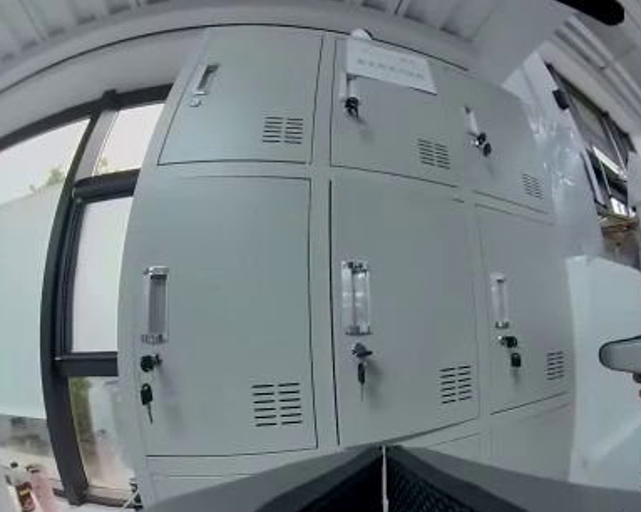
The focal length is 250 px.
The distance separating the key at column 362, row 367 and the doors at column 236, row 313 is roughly 19.6 centimeters.
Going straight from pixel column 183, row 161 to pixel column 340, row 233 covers 29.2 centimeters.
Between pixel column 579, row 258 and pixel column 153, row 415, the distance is 90.9 centimeters.
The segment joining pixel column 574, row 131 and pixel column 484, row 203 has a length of 229.7 centimeters.
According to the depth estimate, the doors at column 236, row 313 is 35.5 centimeters from the camera.
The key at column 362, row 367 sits 34.0 centimeters from the camera.
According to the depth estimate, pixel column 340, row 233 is 40.8 centimeters from the camera.
